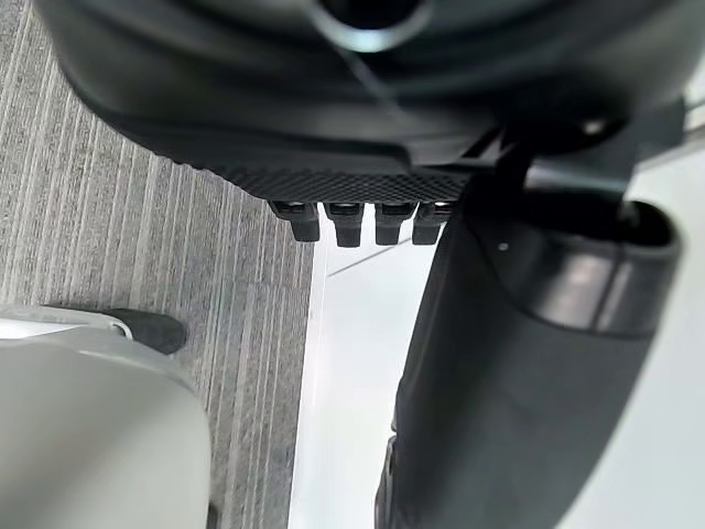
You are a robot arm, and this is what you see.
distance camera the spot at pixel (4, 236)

Depth: 18.7 in.

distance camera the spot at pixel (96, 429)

Depth: 7.0 in.

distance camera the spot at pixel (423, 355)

Depth: 2.4 in.

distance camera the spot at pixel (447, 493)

Depth: 2.4 in.

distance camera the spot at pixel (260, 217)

Depth: 24.6 in.

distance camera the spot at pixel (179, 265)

Depth: 22.2 in.

